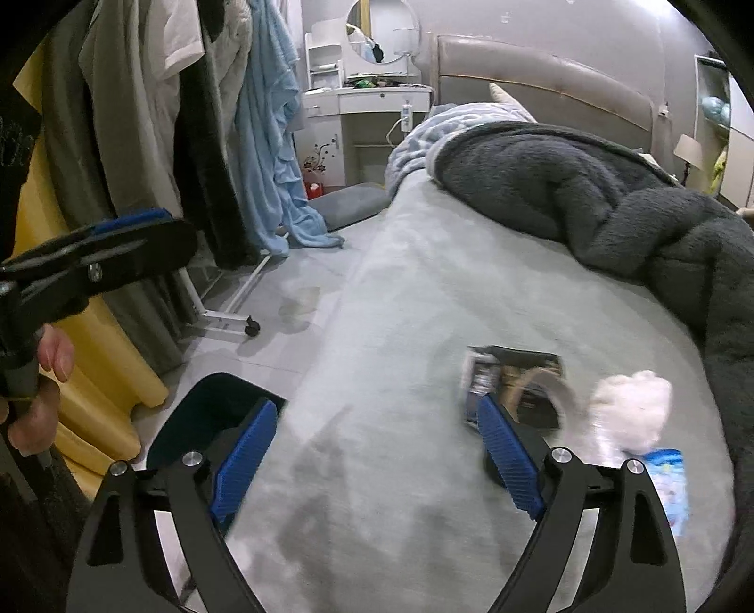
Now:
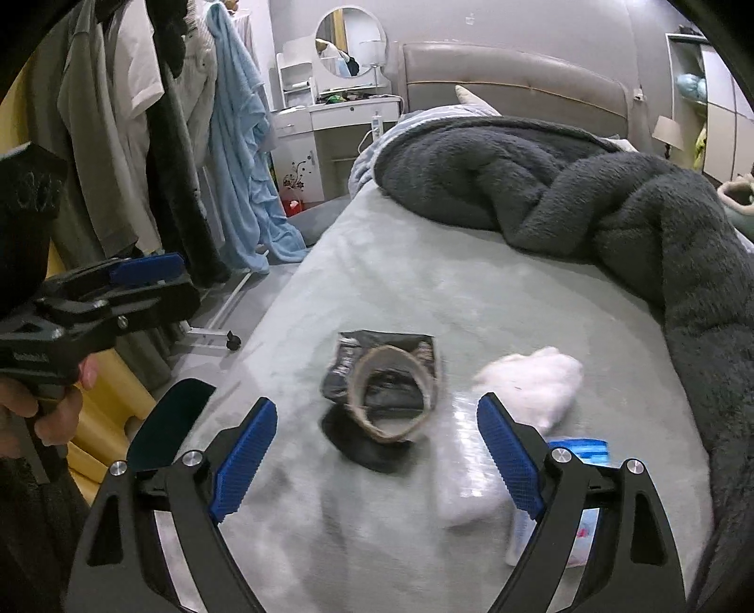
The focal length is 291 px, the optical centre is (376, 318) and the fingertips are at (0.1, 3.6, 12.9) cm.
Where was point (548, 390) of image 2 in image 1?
[660, 410]
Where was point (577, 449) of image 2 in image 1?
[666, 457]
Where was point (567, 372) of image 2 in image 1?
[669, 394]
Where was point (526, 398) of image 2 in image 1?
[646, 417]
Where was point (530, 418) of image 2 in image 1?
[646, 434]
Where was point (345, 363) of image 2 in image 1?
[480, 381]
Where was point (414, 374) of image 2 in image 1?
[553, 394]
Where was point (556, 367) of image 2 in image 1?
[663, 390]
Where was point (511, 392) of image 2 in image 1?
[635, 412]
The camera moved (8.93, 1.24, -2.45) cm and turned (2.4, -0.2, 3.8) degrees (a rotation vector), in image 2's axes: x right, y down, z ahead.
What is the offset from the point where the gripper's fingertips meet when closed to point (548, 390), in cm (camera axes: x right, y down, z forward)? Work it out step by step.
In image 1: (660, 410)
Lens distortion: too large to triangulate
Depth: about 12.8 cm
Right of the camera: about 8.9 cm
Down from the camera: about 3.7 cm
From the fingertips = (right, down, depth) - fingertips = (8.9, 3.7, 12.8) - (0.1, 3.6, 12.9) = (8.8, 0.1, -0.1) cm
Between the fingers? no
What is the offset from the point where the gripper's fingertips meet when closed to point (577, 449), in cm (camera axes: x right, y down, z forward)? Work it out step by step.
In image 1: (666, 457)
Lens distortion: too large to triangulate
Depth: about 12.0 cm
Right of the camera: about 11.2 cm
Down from the camera: about 7.3 cm
From the fingertips = (right, down, depth) - fingertips = (11.2, 7.3, 12.0) - (0.1, 3.6, 12.9) = (11.1, 3.7, -0.9) cm
Between the fingers? no
